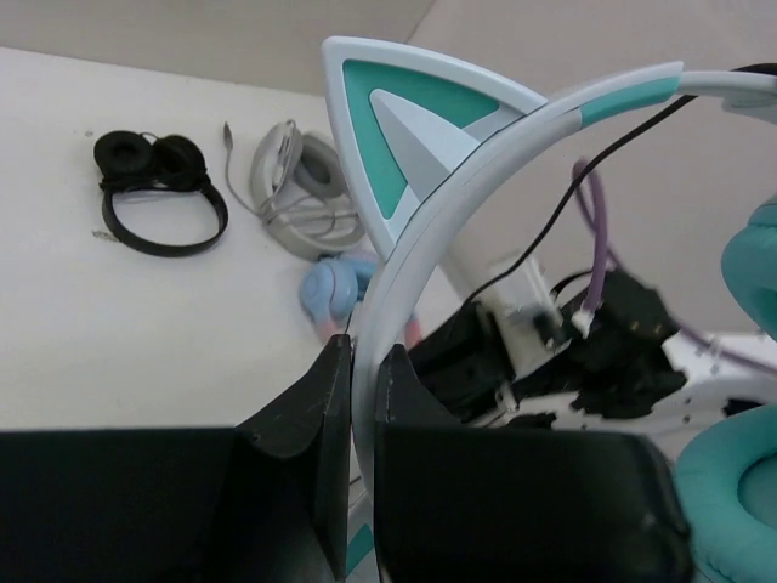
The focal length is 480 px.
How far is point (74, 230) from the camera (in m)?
0.537
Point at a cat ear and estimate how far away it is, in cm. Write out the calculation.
Position in the image: (401, 122)
Edges: (327, 40), (454, 169)
Apparent size = √((454 − 327)² + (169 − 40)²) = 181 px
Real size ≈ 4.0 cm
Distance from the camera = focal length × real size / apparent size = 480 × 4.0 / 181 = 10.6 cm
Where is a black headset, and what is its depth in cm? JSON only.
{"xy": [159, 196], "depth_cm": 62.8}
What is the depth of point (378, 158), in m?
0.109
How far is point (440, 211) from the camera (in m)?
0.110
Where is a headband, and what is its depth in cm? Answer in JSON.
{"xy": [486, 170], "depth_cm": 10.8}
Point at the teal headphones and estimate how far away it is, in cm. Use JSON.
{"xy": [729, 487], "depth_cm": 15.5}
